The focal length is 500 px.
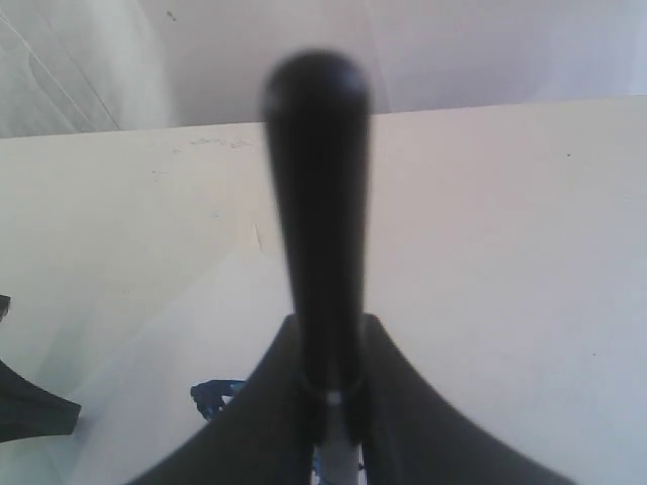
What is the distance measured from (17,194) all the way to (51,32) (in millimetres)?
219

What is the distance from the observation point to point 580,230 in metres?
0.372

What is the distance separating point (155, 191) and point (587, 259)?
0.405 meters

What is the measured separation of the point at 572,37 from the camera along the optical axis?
0.494 metres

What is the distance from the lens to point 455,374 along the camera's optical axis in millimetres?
328

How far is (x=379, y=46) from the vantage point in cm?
54.6

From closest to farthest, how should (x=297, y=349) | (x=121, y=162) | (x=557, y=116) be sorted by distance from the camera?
(x=297, y=349) < (x=557, y=116) < (x=121, y=162)

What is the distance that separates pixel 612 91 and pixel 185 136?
0.464m

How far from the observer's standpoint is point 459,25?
0.509 m

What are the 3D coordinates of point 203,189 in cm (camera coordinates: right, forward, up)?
(-12.1, 50.8, 3.3)

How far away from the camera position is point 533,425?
0.298m

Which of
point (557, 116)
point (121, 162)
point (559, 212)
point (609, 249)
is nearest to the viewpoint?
point (609, 249)

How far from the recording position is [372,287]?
385mm

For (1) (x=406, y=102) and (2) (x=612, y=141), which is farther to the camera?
(1) (x=406, y=102)

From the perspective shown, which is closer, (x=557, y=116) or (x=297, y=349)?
(x=297, y=349)

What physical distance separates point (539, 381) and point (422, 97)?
365 millimetres

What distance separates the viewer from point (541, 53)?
0.513 m

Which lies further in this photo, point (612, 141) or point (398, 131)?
point (398, 131)

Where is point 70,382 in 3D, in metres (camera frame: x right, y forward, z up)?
(-0.199, 0.398, -0.127)

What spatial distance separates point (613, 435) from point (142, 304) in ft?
1.165

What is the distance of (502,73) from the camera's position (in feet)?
1.765

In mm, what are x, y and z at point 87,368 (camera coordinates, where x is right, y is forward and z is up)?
(-188, 403, -118)

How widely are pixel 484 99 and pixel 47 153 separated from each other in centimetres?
53.1
